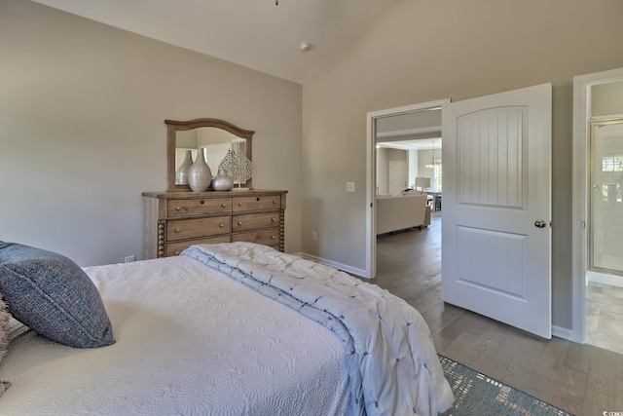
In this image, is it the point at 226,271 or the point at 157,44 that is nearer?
the point at 226,271

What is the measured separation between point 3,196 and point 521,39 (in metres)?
4.29

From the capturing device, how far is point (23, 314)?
832mm

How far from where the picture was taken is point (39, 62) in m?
2.54

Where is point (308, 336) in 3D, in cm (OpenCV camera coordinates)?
(-1, 40, 98)

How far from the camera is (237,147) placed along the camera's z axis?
12.6 ft

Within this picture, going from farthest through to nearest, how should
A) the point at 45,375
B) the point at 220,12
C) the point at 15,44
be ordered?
1. the point at 220,12
2. the point at 15,44
3. the point at 45,375

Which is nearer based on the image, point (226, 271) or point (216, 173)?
point (226, 271)

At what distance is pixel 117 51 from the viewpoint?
2.91 m

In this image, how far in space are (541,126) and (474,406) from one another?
6.58 feet

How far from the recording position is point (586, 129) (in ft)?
7.40

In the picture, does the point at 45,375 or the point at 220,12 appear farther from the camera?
the point at 220,12

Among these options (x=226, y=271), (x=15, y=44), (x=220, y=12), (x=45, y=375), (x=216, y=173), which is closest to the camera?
(x=45, y=375)

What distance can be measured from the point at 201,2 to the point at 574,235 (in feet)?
12.0

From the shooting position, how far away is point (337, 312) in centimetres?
106

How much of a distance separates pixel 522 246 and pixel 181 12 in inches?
143

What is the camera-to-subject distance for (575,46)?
2279 mm

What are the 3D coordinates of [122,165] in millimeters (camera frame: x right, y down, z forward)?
(-1812, -410, 2986)

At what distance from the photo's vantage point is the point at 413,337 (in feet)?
3.72

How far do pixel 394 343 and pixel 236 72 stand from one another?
3658mm

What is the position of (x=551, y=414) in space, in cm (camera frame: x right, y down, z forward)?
(124, 106, 161)

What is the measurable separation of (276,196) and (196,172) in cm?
93

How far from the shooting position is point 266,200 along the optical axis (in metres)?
3.56
